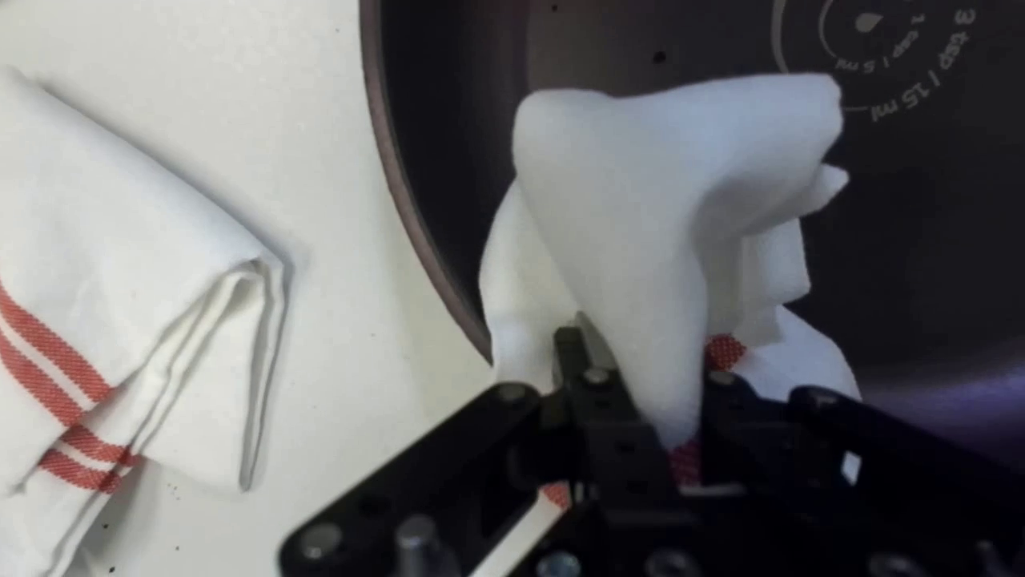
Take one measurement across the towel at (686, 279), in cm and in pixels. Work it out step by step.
Real span ~ 9.0 cm
Endpoints: (481, 294), (807, 271)
Span in pixels = sqrt((807 - 481)**2 + (294 - 271)**2) = 327 px
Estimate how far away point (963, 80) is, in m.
0.189
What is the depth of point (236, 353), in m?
0.258
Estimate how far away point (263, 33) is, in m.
0.243
